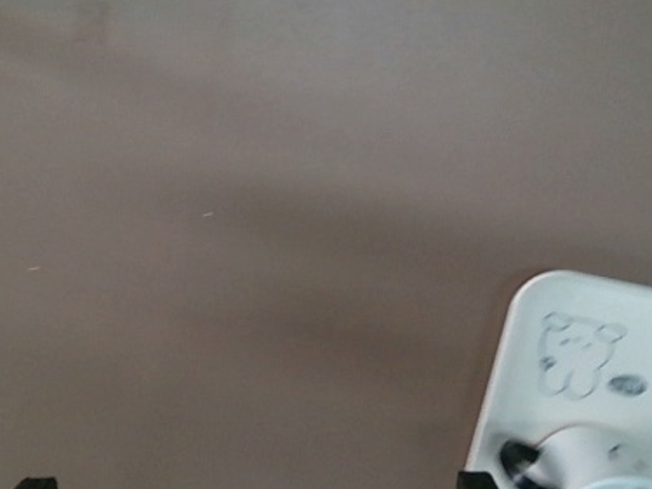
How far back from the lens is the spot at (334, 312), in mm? From the lens, the spot at (334, 312) is about 515 millimetres away.
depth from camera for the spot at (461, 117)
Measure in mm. Seen from the camera, the spot at (461, 117) lies at a depth of 482 millimetres.
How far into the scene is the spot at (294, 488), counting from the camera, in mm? The range from the camera to the spot at (294, 488) is 547 millimetres.
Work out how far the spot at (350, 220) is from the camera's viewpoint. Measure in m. The camera sees the spot at (350, 220) at a depth of 0.50 metres.
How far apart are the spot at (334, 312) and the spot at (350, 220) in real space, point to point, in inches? The straight-line distance between the spot at (334, 312) and the spot at (350, 220) is 3 inches.
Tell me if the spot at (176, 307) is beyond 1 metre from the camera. No
